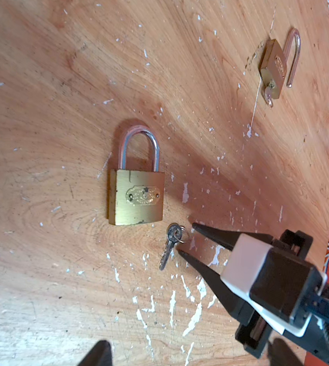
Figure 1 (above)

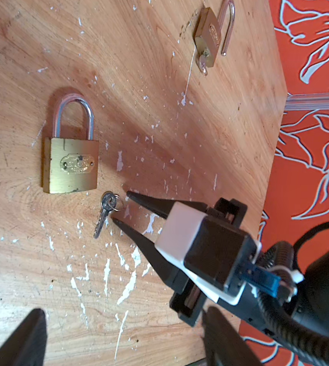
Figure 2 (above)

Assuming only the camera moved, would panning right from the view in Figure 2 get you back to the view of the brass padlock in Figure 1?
no
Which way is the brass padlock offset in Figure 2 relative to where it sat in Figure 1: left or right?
left
